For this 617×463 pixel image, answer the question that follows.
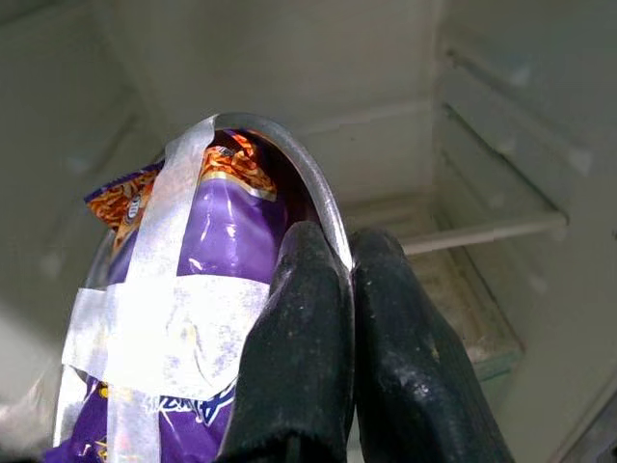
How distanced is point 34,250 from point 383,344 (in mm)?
264

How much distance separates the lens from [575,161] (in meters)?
0.264

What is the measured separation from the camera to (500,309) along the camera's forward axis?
0.392 m

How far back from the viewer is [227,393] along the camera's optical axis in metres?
0.106

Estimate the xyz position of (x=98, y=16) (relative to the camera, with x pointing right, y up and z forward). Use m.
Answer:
(-0.202, 0.204, 0.368)

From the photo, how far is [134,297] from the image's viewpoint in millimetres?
124

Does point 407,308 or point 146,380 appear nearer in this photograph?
point 407,308

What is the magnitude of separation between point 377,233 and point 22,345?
0.760 feet

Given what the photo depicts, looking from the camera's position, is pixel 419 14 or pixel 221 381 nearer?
pixel 221 381

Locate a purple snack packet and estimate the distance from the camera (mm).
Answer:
(217,242), 121 mm

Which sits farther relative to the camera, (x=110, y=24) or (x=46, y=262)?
(x=110, y=24)

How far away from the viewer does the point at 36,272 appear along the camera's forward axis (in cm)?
24.4

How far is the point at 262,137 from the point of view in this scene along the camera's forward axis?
5.21 inches

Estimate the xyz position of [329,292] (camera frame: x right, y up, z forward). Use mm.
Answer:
(4, -11, 67)

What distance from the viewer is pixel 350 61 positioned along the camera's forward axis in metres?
0.408

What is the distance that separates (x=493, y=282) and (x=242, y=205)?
1.174 ft

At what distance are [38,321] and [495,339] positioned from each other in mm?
378

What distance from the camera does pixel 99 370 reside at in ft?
0.422
